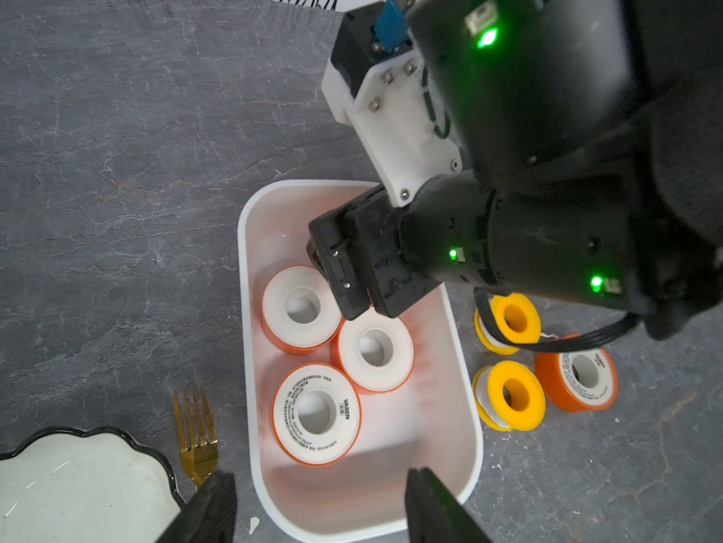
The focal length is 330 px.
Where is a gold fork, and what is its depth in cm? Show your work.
Location: (197, 447)
Endpoints: (179, 439), (215, 434)
Size in pixels = sqrt((215 - 179)^2 + (439 - 434)^2) = 36 px
Real size: about 2.7 cm
Distance = focal length * real size / size in pixels = 330 * 2.7 / 36 = 24.8 cm
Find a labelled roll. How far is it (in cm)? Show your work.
Location: (314, 410)
Endpoints: (275, 435), (357, 394)
Size in pixels = sqrt((357 - 275)^2 + (435 - 394)^2) = 92 px
Real size: about 7.0 cm
Distance = focal length * real size / size in pixels = 330 * 7.0 / 92 = 25.1 cm
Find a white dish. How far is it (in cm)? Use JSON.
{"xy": [60, 512], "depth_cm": 21.6}
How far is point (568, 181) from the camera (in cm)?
10.7
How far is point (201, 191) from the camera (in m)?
0.326
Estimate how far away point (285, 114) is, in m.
0.382
